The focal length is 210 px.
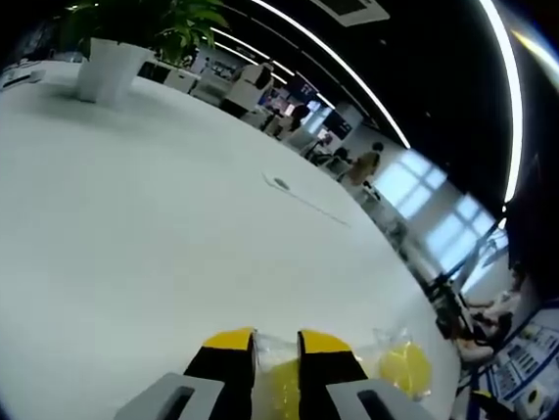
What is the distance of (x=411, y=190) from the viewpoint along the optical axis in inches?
170.40

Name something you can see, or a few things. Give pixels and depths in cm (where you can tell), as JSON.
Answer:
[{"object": "potted plant", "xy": [140, 17]}, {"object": "wrapped yellow block", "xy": [280, 405]}, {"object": "rounder yellow block", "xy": [403, 366], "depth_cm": 14.6}]

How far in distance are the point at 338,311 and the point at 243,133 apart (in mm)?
600

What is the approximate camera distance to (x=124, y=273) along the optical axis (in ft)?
0.348

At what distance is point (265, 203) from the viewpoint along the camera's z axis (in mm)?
331

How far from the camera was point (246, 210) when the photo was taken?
277 millimetres

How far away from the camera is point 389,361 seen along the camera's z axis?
0.162m

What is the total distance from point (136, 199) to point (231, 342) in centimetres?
15.9

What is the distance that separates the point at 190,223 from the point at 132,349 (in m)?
0.130

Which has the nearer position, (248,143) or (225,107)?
(248,143)

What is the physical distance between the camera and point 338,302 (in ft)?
0.787

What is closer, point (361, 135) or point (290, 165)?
point (290, 165)

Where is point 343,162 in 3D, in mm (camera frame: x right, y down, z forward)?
(955, -739, 2992)

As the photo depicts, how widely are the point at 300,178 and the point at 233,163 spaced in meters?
0.274

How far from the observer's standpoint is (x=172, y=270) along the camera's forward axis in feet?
0.446

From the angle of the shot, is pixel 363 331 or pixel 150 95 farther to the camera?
pixel 150 95

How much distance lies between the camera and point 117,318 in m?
0.081

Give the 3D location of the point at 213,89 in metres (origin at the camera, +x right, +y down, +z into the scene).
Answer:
(-0.943, -1.796, 2.576)
